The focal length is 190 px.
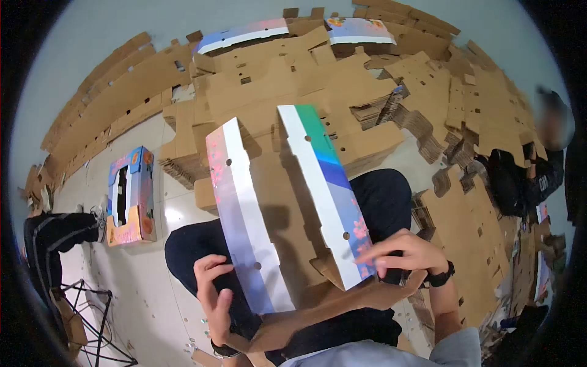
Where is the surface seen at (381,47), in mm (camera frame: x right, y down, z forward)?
(568, -860, 903)

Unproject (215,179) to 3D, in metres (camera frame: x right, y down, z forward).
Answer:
(-0.157, 0.000, 0.351)

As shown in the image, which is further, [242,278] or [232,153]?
[232,153]

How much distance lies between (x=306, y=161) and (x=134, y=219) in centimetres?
65.0

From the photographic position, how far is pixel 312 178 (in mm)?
332

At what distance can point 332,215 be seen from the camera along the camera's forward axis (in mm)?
316

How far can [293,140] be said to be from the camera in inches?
13.89

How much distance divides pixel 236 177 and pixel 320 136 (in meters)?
0.187

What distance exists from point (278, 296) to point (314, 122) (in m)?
0.347

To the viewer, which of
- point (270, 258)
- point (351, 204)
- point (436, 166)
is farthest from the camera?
point (436, 166)

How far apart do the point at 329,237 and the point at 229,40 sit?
2.798ft

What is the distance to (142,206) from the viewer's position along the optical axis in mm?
530

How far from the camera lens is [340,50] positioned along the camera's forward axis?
76.9 centimetres

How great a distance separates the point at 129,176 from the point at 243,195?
63.7cm

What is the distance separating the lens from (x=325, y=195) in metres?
0.328

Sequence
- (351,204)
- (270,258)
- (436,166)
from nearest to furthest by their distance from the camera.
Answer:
(270,258)
(351,204)
(436,166)

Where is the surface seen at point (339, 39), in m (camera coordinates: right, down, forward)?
(0.227, -0.696, 0.723)

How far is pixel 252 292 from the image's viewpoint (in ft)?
0.942

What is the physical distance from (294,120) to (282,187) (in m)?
0.158

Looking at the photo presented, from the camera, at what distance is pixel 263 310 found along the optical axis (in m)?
0.275

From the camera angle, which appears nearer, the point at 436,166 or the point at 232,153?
the point at 232,153

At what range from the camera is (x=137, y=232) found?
47.0 centimetres
